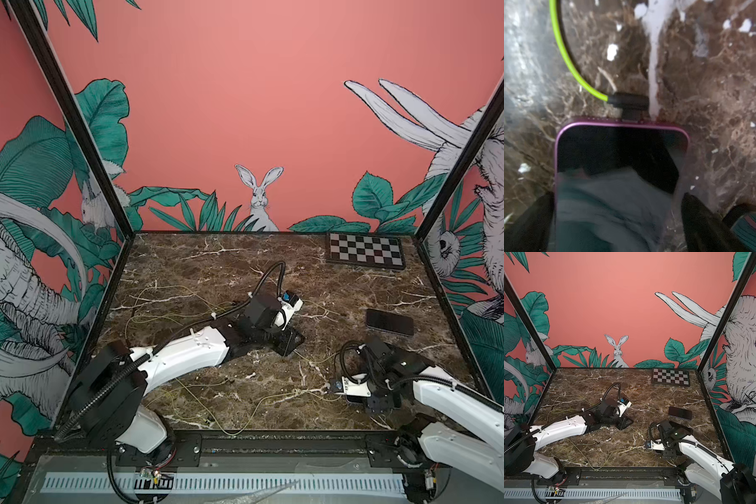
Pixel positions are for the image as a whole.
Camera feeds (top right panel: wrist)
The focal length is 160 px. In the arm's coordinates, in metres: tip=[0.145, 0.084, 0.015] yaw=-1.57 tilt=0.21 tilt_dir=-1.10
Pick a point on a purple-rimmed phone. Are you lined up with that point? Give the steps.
Purple-rimmed phone: at (619, 149)
Going straight down, the gripper lands at: (616, 203)
Offset right in the image ≈ 0.001 m
Offset up in the image ≈ 0.035 m
Image right, in the arm's axes = (cos(yaw), sin(yaw)) = (cos(-1.57), sin(-1.57)) = (0.001, -1.000)
Image up, in the arm's axes = (-sin(yaw), cos(yaw)) = (1.000, 0.001)
Move = offset right × image right + offset up × image up = 0.001 × (0.001, -1.000) + 0.035 × (1.000, 0.001) = (0.035, -0.001) m
New position = tip + move = (0.145, 0.084) + (0.035, -0.001) = (0.180, 0.083) m
Length of the move = √(0.035² + (-0.001)²) = 0.035 m
Lined up (within 0.02 m)? 0.035 ≥ 0.02, so no
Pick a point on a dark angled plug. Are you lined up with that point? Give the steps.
Dark angled plug: at (627, 104)
Going straight down, the gripper lands at: (616, 203)
Offset right in the image ≈ 0.006 m
Offset up in the image ≈ 0.057 m
Image right, in the arm's axes = (cos(yaw), sin(yaw)) = (cos(-1.57), sin(-1.57)) = (0.001, -1.000)
Image up, in the arm's axes = (-sin(yaw), cos(yaw)) = (1.000, 0.001)
Move = offset right × image right + offset up × image up = 0.006 × (0.001, -1.000) + 0.057 × (1.000, 0.001) = (0.057, -0.006) m
New position = tip + move = (0.145, 0.084) + (0.057, -0.006) = (0.202, 0.078) m
Length of the move = √(0.057² + (-0.006)²) = 0.057 m
Lined up (within 0.02 m)? 0.057 ≥ 0.02, so no
